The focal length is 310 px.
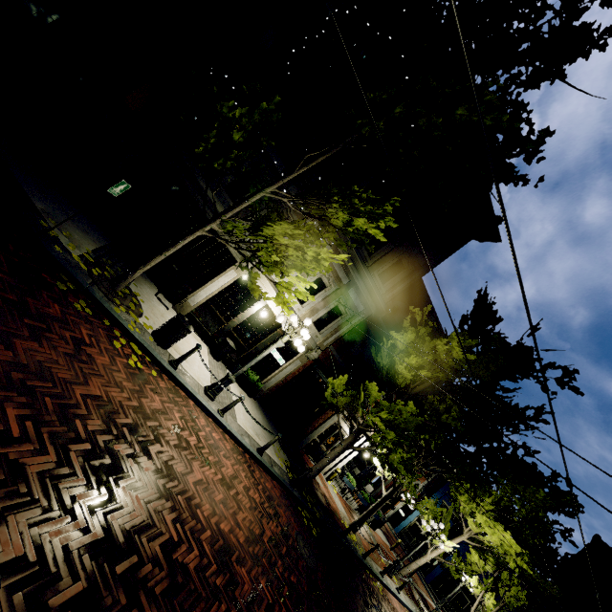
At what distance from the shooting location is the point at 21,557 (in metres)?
2.63

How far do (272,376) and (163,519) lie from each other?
30.4 ft

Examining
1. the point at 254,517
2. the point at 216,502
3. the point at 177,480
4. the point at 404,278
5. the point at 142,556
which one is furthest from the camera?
the point at 404,278

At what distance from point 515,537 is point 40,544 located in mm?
21557

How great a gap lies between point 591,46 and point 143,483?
9338 millimetres

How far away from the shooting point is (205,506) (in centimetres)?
547

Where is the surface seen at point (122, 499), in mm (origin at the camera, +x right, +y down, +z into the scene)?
(-2373, 2509, 3965)

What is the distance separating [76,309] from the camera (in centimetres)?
590

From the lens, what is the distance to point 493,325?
11445 millimetres

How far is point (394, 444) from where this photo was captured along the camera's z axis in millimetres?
10281

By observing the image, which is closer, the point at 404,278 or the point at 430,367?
the point at 430,367

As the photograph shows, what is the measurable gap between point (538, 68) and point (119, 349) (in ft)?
30.5

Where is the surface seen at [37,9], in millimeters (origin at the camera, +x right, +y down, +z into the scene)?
(-7307, -8088, 8336)

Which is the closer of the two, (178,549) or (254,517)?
(178,549)

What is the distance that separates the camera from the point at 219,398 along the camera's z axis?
957 cm

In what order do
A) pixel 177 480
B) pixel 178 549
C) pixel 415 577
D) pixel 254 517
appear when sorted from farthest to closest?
1. pixel 415 577
2. pixel 254 517
3. pixel 177 480
4. pixel 178 549

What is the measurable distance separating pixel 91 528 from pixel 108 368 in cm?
285

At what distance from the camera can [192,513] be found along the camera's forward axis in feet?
16.6

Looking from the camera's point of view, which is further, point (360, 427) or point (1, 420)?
point (360, 427)

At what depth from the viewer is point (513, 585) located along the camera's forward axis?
23375 mm

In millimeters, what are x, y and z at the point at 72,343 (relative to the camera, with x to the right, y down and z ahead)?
(-3892, 629, 5094)

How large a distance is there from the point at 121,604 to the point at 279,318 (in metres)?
6.40

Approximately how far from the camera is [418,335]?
456 inches
